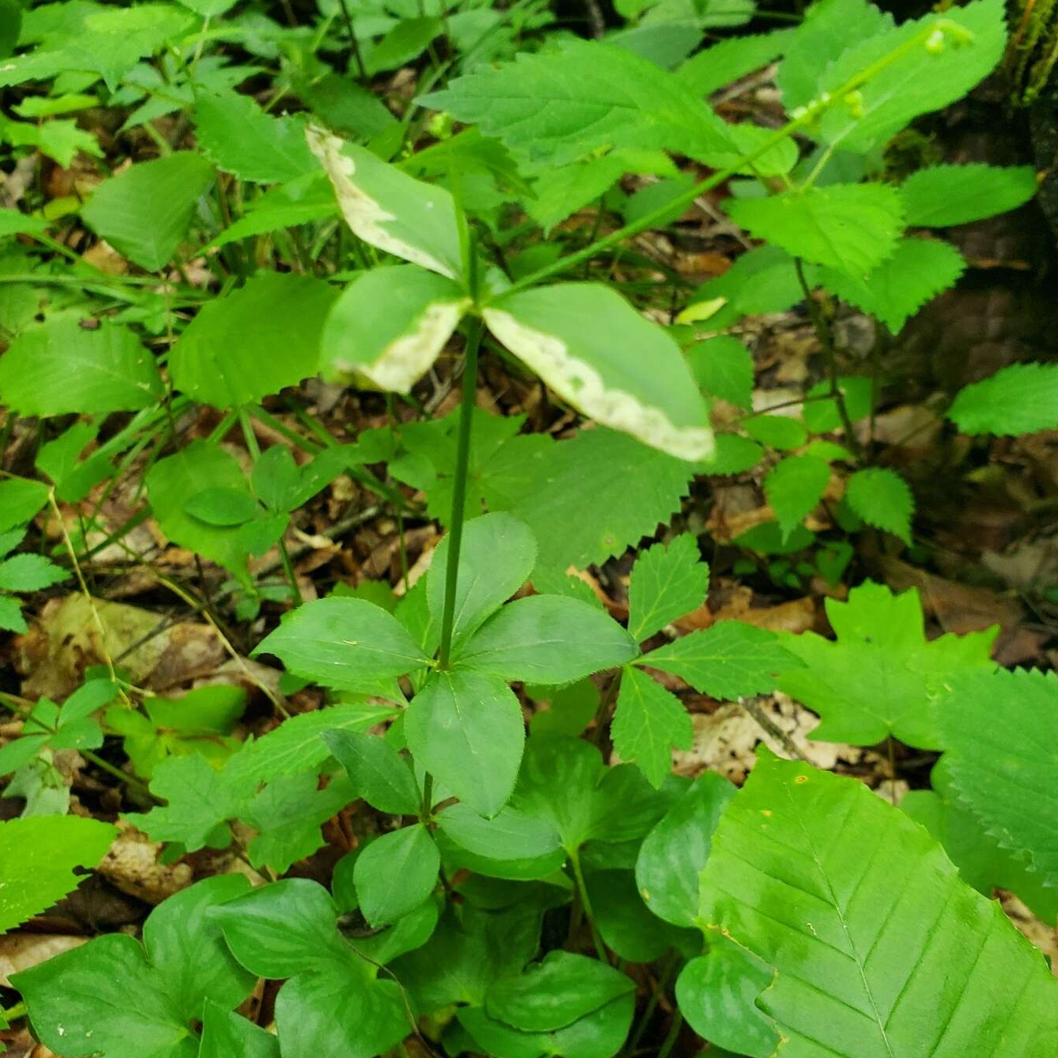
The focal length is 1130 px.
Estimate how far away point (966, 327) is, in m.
0.541
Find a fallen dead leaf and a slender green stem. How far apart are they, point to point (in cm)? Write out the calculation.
Fallen dead leaf: pixel (114, 641), depth ≈ 45.9 cm
Slender green stem: pixel (747, 161), depth ≈ 24.2 cm
Gap in the image plane ≈ 24.1 cm
Depth gap = 45.9 − 24.2 = 21.7 cm
Total distance = √(gap in the image plane² + depth gap²) = √(24.1² + 21.7²) = 32.4 cm
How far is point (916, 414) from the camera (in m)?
0.570
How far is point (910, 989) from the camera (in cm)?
25.8
